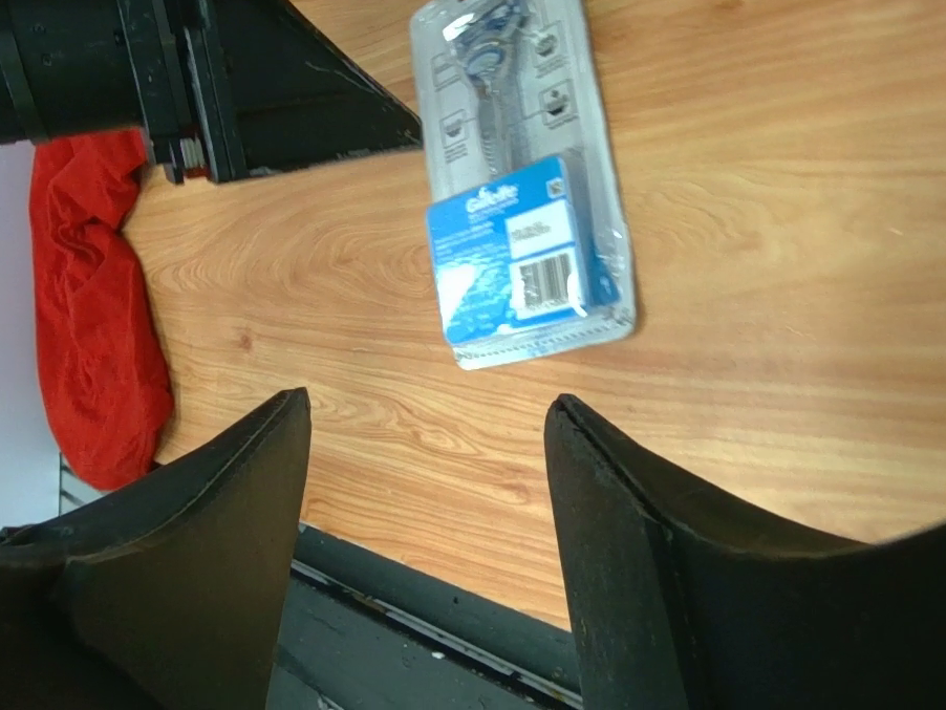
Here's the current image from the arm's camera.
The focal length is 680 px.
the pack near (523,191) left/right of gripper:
right
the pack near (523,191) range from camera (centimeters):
29
